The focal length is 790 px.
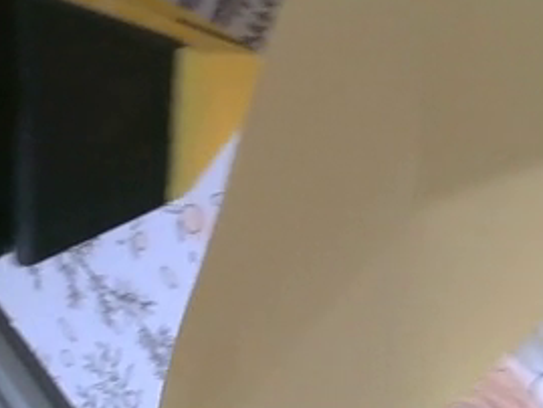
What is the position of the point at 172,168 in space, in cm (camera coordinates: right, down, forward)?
(-2.2, -0.8, 16.9)

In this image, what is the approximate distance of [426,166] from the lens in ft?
0.558

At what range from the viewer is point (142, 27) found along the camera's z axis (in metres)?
0.153

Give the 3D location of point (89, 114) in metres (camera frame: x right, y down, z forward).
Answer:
(-0.036, -0.018, 0.154)

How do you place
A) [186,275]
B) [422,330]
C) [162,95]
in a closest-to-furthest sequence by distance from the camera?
[162,95] → [422,330] → [186,275]

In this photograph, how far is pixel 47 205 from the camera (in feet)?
0.523

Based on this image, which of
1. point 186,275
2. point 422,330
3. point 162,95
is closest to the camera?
point 162,95

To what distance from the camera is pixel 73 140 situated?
155 mm

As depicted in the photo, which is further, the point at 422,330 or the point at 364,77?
the point at 422,330

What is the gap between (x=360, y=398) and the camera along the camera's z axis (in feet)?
0.616

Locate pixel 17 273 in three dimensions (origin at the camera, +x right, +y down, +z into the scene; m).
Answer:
(-0.102, 0.028, 0.308)

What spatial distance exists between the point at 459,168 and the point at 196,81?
2.26 inches

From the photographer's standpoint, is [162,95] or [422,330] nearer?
[162,95]

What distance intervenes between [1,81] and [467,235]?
0.102 metres

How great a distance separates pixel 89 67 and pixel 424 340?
9.6 cm

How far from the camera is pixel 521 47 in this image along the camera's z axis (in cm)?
16.2

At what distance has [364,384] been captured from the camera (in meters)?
0.186

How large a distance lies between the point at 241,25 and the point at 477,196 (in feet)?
0.276

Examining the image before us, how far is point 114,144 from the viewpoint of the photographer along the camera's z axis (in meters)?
0.160

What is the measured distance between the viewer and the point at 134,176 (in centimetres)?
16.6

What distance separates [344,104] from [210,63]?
28 millimetres

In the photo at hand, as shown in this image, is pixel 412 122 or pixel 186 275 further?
pixel 186 275

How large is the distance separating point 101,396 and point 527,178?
0.176m
